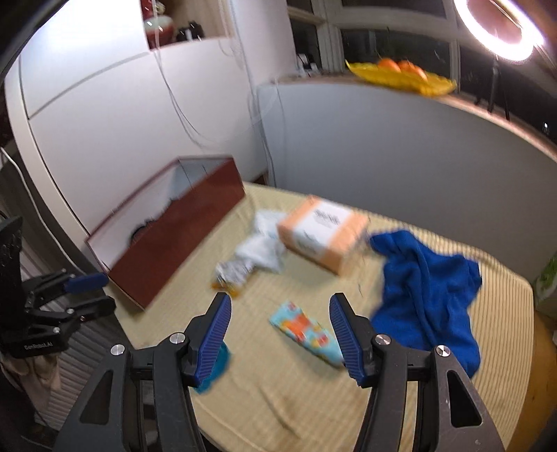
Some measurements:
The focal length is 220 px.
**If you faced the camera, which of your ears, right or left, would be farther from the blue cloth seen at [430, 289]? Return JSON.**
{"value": "right"}

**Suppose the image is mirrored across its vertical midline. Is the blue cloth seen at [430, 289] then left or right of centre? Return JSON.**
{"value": "left"}

